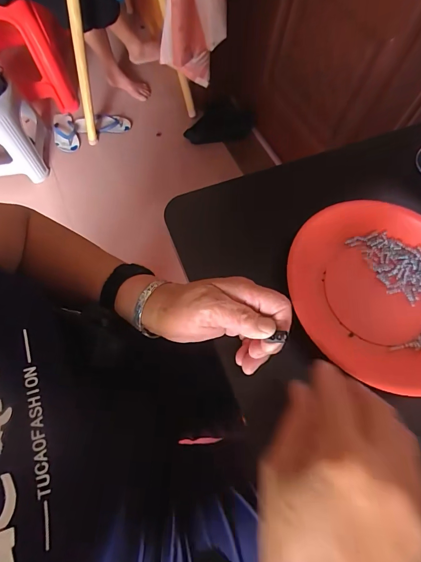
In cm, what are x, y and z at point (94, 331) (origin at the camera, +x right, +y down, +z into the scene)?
(-10.2, 4.2, 29.5)

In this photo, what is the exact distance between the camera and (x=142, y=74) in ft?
4.629

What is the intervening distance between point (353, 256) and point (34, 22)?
4.277ft

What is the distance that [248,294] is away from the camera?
10.90 inches

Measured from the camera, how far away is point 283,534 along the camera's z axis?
0.640 feet

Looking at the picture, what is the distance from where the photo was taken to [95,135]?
51.15 inches

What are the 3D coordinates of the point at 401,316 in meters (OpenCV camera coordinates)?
(0.195, 0.032, 0.358)

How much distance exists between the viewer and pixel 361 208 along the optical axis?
1.238 ft

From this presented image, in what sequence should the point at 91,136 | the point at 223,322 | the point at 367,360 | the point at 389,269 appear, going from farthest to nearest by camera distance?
1. the point at 91,136
2. the point at 389,269
3. the point at 367,360
4. the point at 223,322

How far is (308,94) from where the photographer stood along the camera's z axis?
1186 millimetres

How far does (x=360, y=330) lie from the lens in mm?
353

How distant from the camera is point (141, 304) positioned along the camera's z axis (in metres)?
0.295

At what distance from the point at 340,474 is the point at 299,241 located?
22.0cm

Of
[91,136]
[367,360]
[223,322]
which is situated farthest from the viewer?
[91,136]

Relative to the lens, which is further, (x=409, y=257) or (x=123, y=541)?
(x=409, y=257)

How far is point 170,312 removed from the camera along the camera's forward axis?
0.903ft

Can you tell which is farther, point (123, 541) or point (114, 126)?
point (114, 126)

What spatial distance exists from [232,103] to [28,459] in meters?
1.398

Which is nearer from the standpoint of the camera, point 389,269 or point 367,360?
point 367,360

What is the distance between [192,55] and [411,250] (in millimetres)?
1100

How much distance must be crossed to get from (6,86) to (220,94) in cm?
77.9

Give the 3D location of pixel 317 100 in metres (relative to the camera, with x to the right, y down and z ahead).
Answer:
(0.394, -0.670, 1.173)

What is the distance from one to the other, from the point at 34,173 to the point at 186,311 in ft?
3.881
